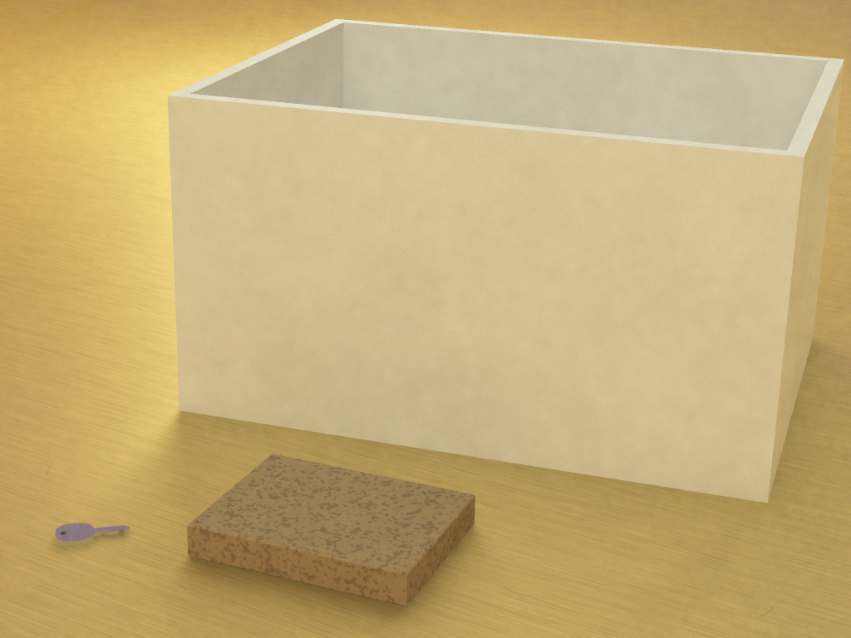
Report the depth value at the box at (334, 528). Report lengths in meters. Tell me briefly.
The depth is 0.906m.
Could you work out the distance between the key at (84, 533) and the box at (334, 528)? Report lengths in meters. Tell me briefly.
It's about 0.149m.
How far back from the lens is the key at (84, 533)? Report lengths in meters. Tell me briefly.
It's about 0.931m away.
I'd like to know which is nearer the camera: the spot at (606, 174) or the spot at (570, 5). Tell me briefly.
the spot at (606, 174)
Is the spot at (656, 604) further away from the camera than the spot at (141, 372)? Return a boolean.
False
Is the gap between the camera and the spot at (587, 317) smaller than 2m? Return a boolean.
True
